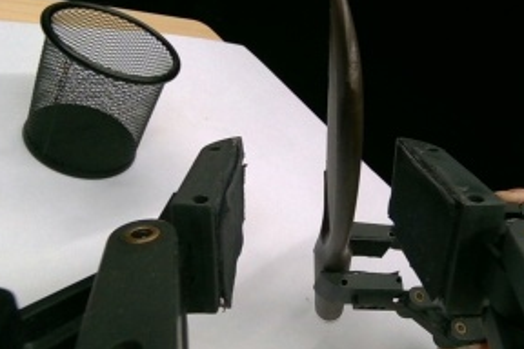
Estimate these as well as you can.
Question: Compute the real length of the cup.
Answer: Looks like 12.7 cm.

